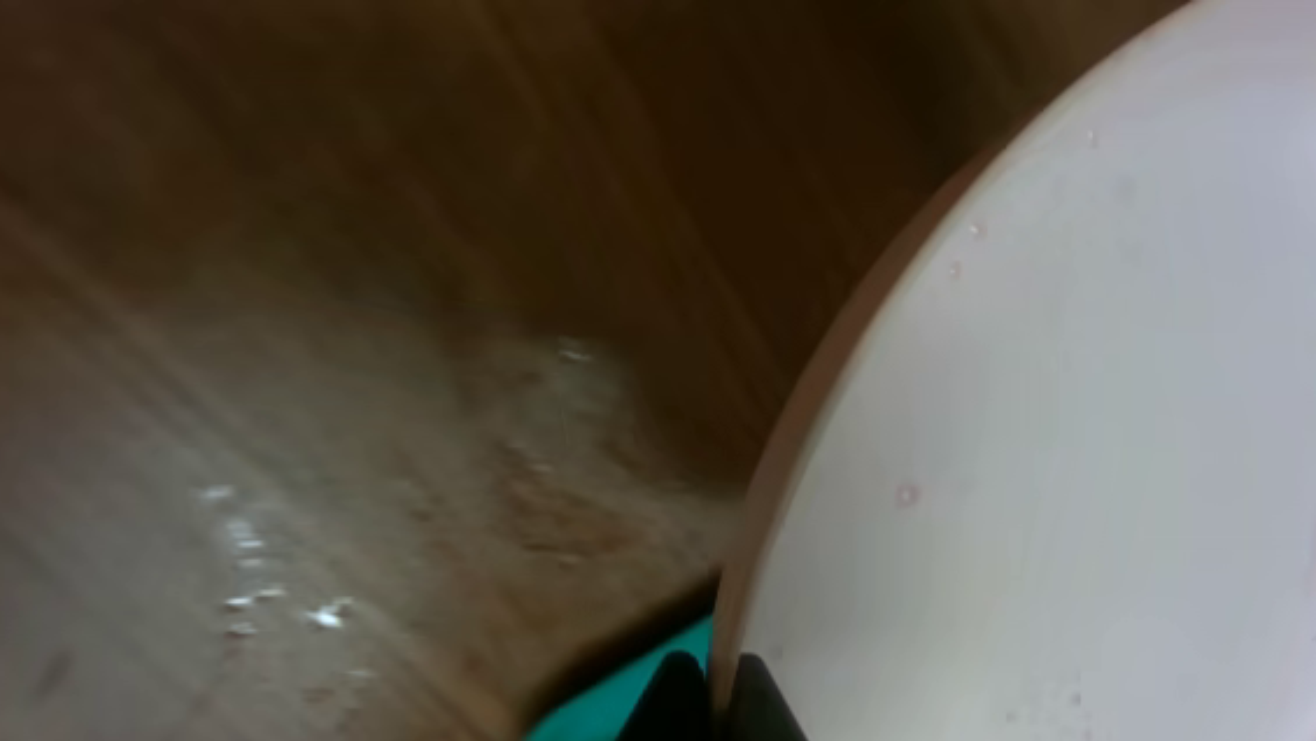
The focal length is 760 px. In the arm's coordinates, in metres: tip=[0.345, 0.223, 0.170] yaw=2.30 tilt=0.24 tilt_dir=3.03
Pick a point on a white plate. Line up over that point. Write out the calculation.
White plate: pixel (984, 537)
Going straight down, the gripper lands at: (615, 372)
Gap right in the picture: about 0.038 m
Gap up in the picture: about 0.017 m, ignoring height (the point only appears below the landing spot because of the viewpoint)
Picture right, in the arm's axes = (cos(yaw), sin(yaw)) = (cos(2.30), sin(2.30)) = (-0.666, 0.746)
Picture up, in the arm's axes = (-sin(yaw), cos(yaw)) = (-0.746, -0.666)
Move = gap right * picture right + gap up * picture up = 0.038 * (-0.666, 0.746) + 0.017 * (-0.746, -0.666) = (-0.038, 0.017) m
New position = tip + move = (0.345, 0.223) + (-0.038, 0.017) = (0.307, 0.240) m
Length of the move = sqrt((-0.038)^2 + 0.017^2) = 0.042 m
Lined up before the move (within 0.02 m)? 0.042 >= 0.02, so no
